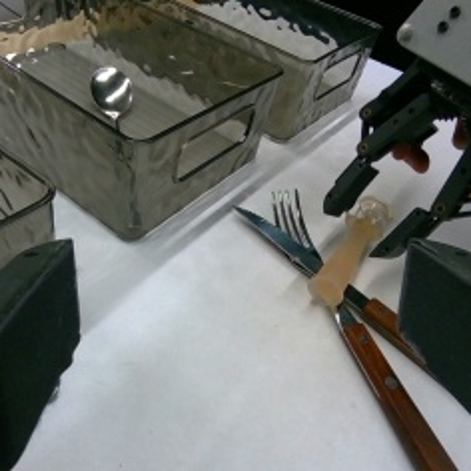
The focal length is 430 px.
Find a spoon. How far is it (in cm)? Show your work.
Pixel: (110, 80)
Edge pixels: (96, 71), (127, 109)
Size in pixels = sqrt((127 - 96)^2 + (109 - 71)^2) = 49 px
Actual size: about 4.1 cm
Distance = focal length * actual size / size in pixels = 430 * 4.1 / 49 = 36.0 cm
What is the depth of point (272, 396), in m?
0.216
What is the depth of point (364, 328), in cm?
24.3
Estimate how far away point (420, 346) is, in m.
0.091
